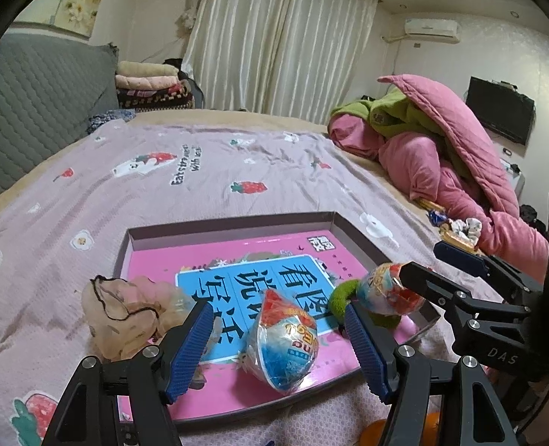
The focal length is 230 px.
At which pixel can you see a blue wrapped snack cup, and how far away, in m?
(285, 347), 0.131 m

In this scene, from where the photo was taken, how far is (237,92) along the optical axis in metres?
2.385

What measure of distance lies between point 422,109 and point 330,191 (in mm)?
453

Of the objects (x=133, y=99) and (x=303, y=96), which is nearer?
(x=133, y=99)

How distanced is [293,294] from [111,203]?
13.00 inches

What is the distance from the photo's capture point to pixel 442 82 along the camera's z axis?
1.784m

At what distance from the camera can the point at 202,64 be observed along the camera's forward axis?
2.008 m

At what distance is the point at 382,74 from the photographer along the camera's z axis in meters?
2.602

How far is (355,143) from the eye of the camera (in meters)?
0.905

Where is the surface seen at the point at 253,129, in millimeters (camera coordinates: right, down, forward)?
(-86, -388, 902)

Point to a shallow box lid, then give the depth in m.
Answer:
[345,226], 0.338 m

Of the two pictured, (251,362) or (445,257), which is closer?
(251,362)

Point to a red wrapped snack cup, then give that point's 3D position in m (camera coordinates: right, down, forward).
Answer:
(390, 290), at (0.097, 0.055, 0.171)

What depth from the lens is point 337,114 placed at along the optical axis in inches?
40.23

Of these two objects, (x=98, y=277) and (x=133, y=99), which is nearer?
(x=98, y=277)

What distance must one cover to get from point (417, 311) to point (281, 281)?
16.1 cm

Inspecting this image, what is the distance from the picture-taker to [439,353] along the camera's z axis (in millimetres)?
173

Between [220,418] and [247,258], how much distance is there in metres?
0.191

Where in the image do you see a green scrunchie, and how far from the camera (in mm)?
(341,298), 210 mm

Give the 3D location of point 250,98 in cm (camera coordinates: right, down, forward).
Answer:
(-28.5, -144.9, 242.6)

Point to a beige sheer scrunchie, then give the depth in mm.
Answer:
(123,316), 125 mm

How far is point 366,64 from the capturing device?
2488mm
